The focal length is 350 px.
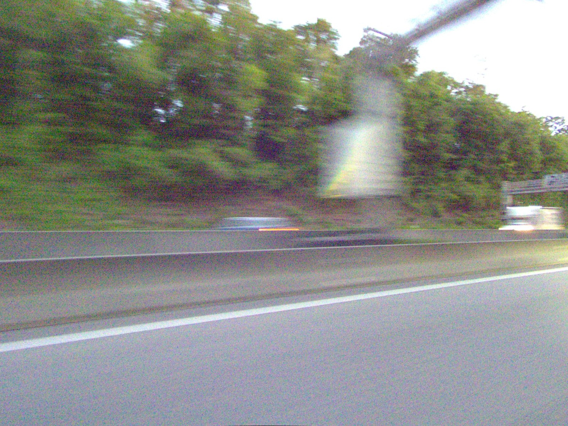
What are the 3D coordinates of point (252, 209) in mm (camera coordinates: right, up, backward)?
(-3235, 315, -35815)

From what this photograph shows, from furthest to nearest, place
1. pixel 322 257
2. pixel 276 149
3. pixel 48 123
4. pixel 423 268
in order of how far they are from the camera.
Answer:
1. pixel 276 149
2. pixel 48 123
3. pixel 423 268
4. pixel 322 257

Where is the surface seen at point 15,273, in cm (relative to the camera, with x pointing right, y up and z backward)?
(-350, -76, -441)

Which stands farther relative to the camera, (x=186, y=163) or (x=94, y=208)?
(x=186, y=163)

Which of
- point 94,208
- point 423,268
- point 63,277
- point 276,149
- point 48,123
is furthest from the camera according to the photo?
point 276,149

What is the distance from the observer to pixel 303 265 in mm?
6891

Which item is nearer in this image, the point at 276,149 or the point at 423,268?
the point at 423,268

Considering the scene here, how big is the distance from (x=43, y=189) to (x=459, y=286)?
2908cm

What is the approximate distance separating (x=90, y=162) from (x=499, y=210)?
5458 centimetres

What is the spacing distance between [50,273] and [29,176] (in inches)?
1115

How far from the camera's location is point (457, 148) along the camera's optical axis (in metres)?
66.2

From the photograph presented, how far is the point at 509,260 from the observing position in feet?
36.3

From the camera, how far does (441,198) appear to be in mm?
54124

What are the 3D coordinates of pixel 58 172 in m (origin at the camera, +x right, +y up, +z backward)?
(-18.78, 3.25, -28.34)

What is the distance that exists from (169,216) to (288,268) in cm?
2559

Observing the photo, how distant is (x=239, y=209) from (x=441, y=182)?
3816 cm

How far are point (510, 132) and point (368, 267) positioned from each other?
71.3m

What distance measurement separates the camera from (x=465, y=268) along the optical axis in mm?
9613

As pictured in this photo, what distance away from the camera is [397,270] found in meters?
8.26

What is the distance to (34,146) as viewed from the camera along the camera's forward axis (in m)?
28.4

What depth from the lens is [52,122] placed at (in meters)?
30.4

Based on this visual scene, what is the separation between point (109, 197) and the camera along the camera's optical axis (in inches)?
1131

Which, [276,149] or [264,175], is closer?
[264,175]
